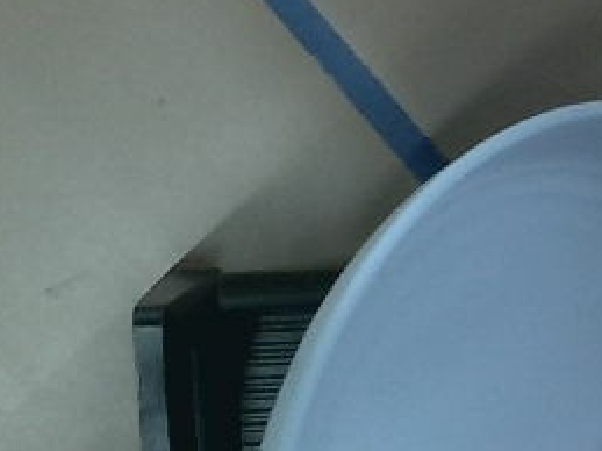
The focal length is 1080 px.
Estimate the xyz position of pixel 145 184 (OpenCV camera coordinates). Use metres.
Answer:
(-0.045, -0.012, 0.311)

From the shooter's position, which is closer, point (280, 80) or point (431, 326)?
point (431, 326)

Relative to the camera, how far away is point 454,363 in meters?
0.23

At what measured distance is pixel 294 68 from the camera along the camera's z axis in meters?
0.31

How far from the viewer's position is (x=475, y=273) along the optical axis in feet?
0.75

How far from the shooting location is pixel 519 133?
0.692ft

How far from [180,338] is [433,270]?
0.07 metres

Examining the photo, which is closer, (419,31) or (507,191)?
(507,191)

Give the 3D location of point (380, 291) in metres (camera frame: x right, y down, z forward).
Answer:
(0.014, 0.012, 0.203)

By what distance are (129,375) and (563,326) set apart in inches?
5.07

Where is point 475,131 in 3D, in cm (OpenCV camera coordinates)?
(4.7, -2.6, 30.8)

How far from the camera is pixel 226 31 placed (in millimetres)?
305

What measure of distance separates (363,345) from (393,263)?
0.055 feet

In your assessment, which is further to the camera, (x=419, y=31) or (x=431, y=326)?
(x=419, y=31)

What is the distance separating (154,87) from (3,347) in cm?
9.1

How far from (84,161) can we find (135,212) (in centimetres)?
2.1

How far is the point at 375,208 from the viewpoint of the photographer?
0.31m

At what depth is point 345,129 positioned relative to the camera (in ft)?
1.01

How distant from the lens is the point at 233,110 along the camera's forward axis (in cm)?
30.8

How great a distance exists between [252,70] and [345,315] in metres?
0.14

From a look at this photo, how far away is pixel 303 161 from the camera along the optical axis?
0.31m
